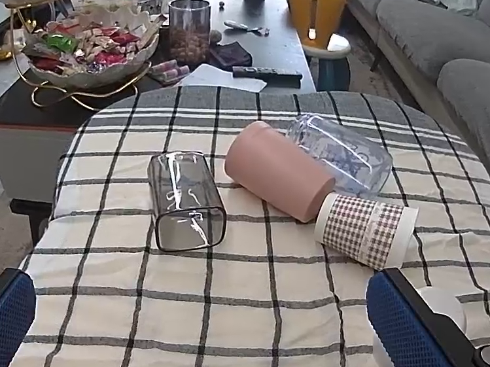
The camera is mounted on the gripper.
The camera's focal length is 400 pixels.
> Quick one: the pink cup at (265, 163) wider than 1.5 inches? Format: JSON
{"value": true}
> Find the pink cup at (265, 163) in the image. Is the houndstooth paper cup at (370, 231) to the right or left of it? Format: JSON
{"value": "right"}
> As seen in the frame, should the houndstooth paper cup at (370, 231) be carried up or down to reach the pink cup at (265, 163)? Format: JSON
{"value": "up"}
